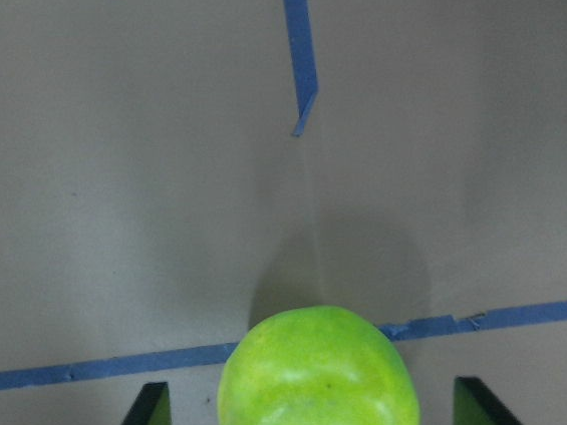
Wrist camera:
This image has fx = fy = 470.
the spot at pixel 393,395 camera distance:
16.7 centimeters
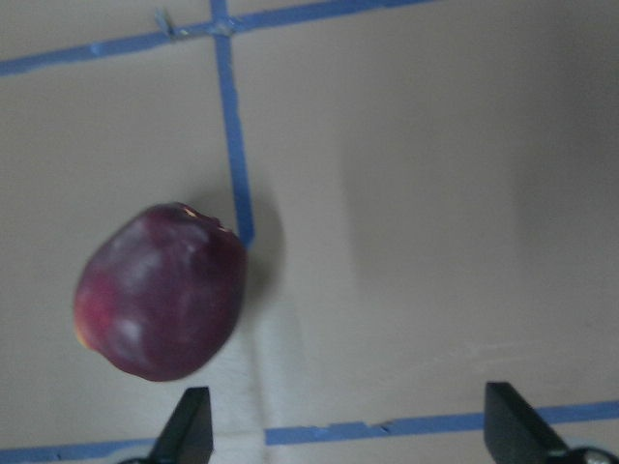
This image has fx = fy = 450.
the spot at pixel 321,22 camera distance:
25.4 centimeters
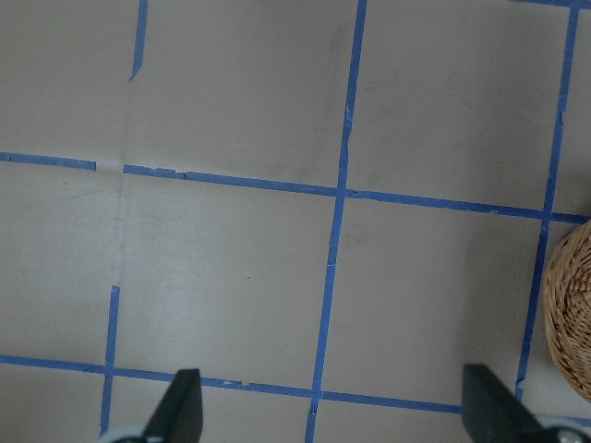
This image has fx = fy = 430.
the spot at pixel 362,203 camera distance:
49.2 centimeters
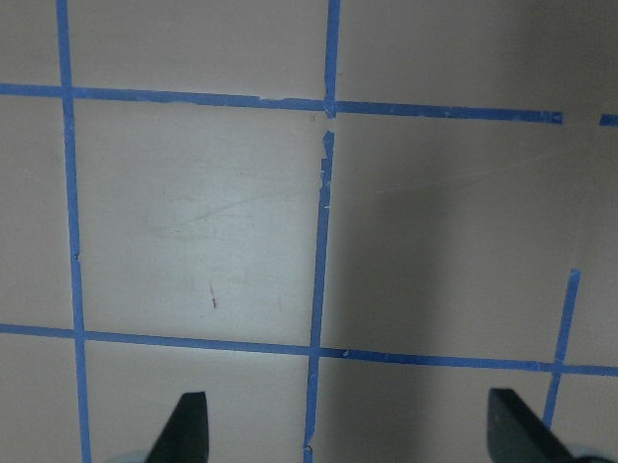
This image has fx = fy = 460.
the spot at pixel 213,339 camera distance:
46.4 centimeters
